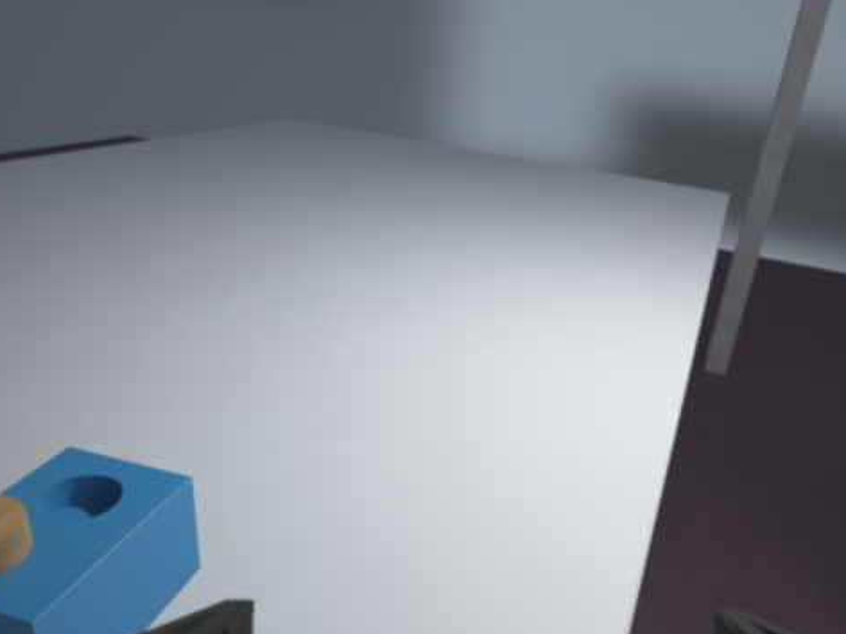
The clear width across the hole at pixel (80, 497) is 3cm.
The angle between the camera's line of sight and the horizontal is 23 degrees.
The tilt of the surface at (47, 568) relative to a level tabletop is 0 degrees.
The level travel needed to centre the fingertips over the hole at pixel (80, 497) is 21cm.
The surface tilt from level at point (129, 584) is 90 degrees.
